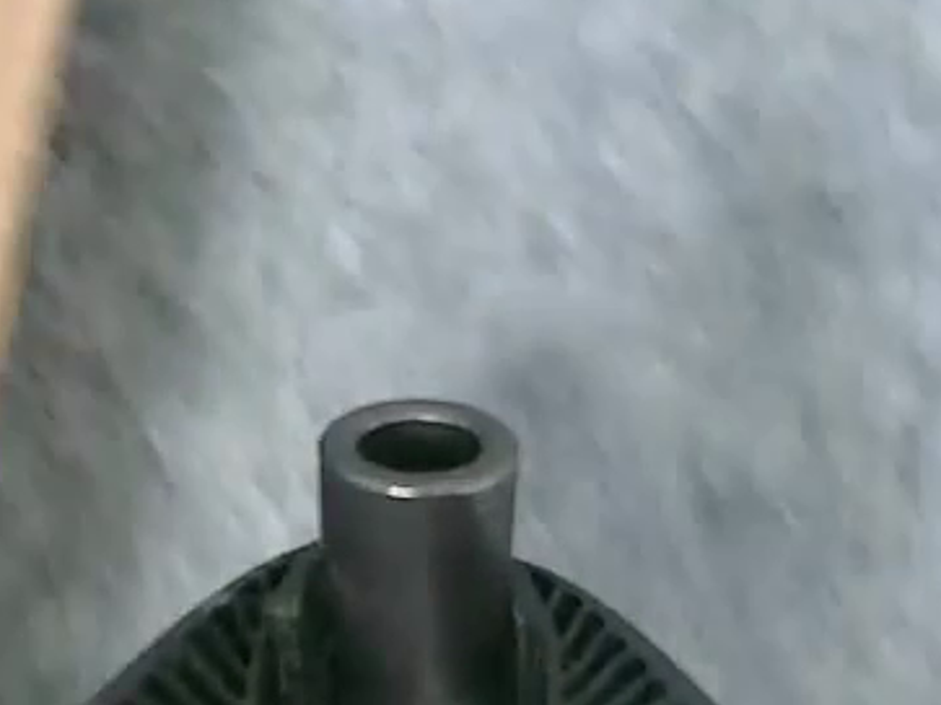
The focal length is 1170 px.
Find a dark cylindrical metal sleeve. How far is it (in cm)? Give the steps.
Pixel: (413, 530)
Edge pixels: (327, 596), (511, 596)
Size in pixels = 511 - 327 = 184 px
True size ≈ 1.7 cm
Distance = focal length · true size / size in pixels = 1170 · 1.7 / 184 = 10.8 cm
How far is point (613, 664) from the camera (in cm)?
10.4
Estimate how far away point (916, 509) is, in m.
0.18
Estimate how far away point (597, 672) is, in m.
0.11
